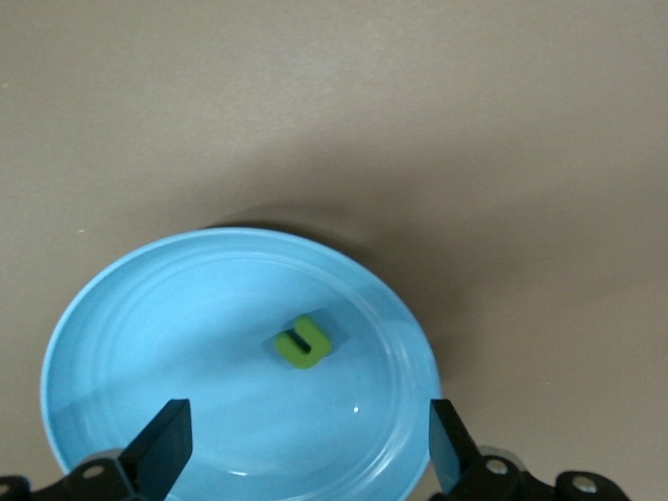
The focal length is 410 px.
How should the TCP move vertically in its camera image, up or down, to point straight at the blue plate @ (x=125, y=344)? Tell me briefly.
Shift up.
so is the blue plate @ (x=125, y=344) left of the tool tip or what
Yes.
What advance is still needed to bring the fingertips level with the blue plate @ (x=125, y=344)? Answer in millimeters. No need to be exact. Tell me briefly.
Around 44 mm forward.
